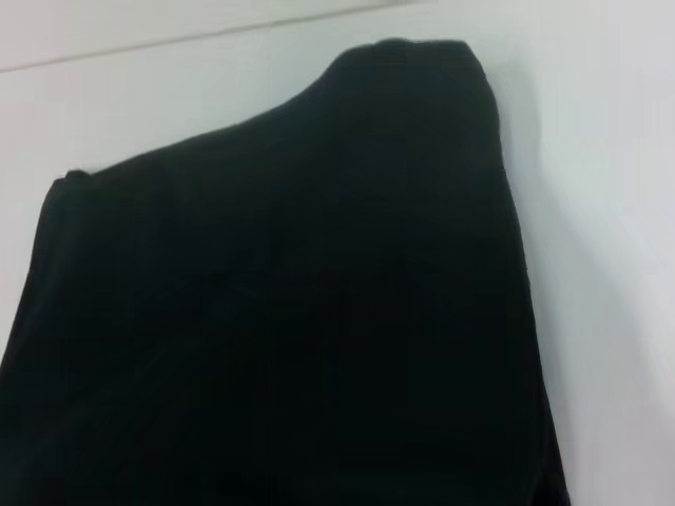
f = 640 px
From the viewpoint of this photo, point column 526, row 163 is 282 mm away.
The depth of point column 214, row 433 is 275 mm.
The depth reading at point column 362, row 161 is 306 mm.
